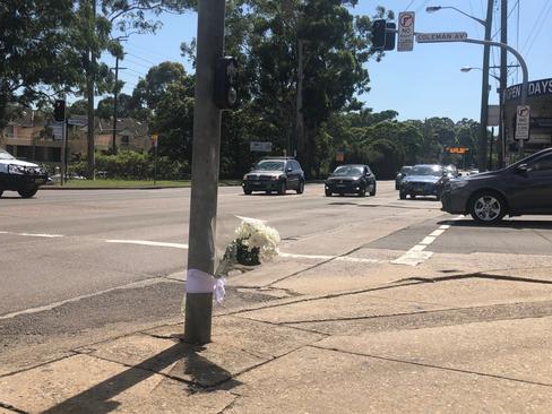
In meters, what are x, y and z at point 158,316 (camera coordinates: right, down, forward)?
(-1.14, 1.07, 6.32)

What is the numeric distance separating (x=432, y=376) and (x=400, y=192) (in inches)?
948

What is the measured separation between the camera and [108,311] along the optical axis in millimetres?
6428

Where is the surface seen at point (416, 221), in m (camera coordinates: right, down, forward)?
(3.53, 0.36, 16.52)

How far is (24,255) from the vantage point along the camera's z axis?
949 centimetres

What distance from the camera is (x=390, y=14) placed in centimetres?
6034

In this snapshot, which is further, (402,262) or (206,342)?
(402,262)

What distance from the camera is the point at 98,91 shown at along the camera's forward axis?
1499 inches

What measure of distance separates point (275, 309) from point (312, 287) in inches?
51.3

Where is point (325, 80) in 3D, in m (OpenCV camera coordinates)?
(4.15, -10.66, 55.25)

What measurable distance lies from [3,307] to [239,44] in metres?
52.8

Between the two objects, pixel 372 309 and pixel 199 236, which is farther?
pixel 372 309

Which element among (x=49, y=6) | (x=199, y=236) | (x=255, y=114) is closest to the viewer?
(x=199, y=236)

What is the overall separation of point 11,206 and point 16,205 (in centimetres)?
47

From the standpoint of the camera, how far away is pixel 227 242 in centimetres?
531

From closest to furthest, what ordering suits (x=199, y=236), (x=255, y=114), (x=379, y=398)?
1. (x=379, y=398)
2. (x=199, y=236)
3. (x=255, y=114)

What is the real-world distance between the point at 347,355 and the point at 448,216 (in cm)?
1339

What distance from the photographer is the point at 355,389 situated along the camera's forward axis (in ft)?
13.8

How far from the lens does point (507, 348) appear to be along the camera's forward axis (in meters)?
5.15

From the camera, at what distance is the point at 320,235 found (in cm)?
1306

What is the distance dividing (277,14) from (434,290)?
50.5 metres

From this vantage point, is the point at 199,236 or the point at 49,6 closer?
the point at 199,236

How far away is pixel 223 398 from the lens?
3984mm
